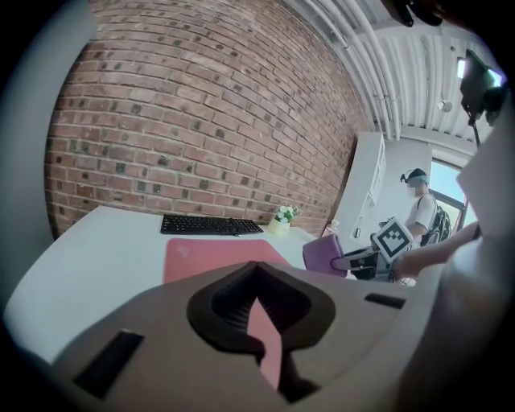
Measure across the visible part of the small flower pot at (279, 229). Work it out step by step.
Actual size ≈ 11.3 cm
Opposite edges: (268, 225), (287, 230)
Apparent size = √((287 − 268)² + (230 − 225)²) = 20 px
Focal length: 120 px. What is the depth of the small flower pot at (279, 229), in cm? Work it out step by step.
Distance from the camera = focal length × actual size / apparent size = 120 × 11.3 / 20 = 67.8 cm
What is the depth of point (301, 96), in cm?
59.8
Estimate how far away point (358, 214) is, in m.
1.020
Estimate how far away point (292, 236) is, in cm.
71.1
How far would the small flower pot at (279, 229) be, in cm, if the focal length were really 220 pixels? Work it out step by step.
Distance from the camera = focal length × actual size / apparent size = 220 × 11.3 / 20 = 124.3 cm
